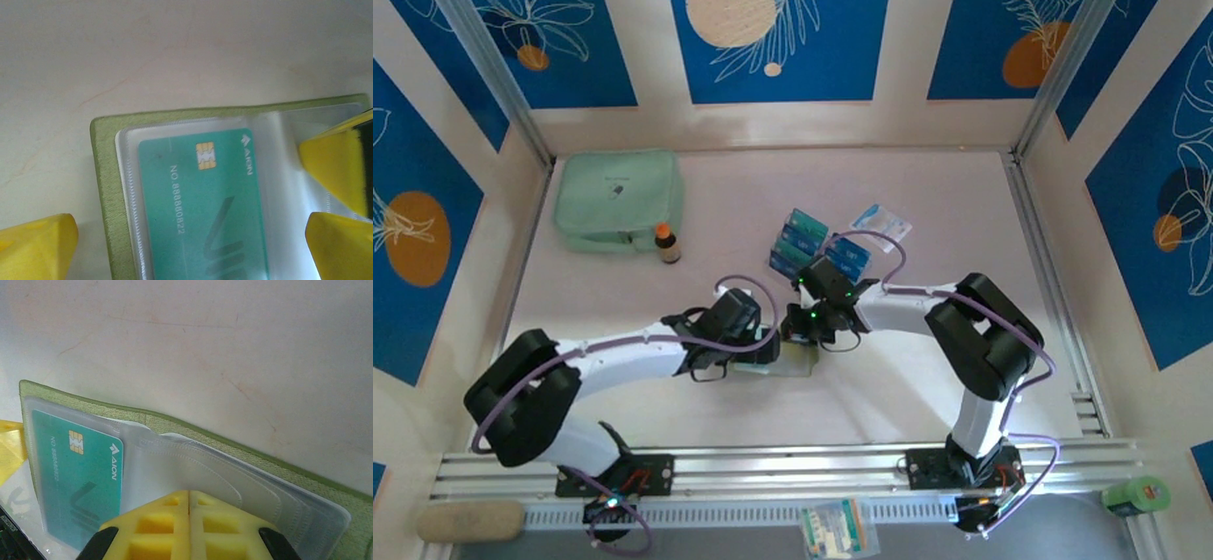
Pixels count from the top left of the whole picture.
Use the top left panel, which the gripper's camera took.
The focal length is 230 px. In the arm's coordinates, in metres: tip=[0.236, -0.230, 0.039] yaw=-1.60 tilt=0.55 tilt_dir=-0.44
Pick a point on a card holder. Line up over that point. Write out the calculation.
Card holder: at (104, 175)
Going straight down, the gripper lands at: (190, 225)
Gap right in the picture ≈ -0.034 m
Gap up in the picture ≈ 0.022 m
Picture right, in the arm's axes = (cos(yaw), sin(yaw)) = (cos(-1.60), sin(-1.60)) = (-0.029, -1.000)
Picture up, in the arm's axes = (-sin(yaw), cos(yaw)) = (1.000, -0.029)
Move = gap right × picture right + gap up × picture up = -0.034 × (-0.029, -1.000) + 0.022 × (1.000, -0.029) = (0.023, 0.033) m
Target = tip + move = (0.236, -0.230) + (0.023, 0.033) = (0.259, -0.197) m
Length of the move = √(0.023² + 0.033²) = 0.040 m
Lined up to begin with (within 0.02 m)? 0.040 ≥ 0.02, so no
